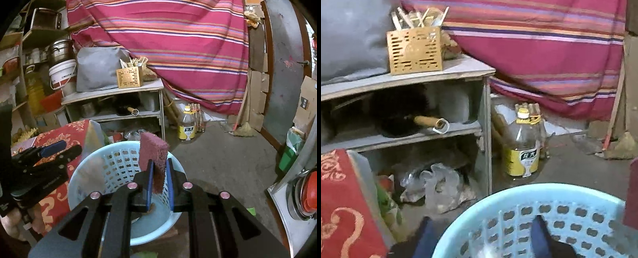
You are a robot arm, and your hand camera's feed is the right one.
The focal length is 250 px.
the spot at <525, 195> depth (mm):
271
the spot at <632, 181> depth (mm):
160
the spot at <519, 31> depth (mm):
1035
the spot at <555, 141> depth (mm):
1446
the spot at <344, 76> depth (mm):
675
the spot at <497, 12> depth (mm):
971
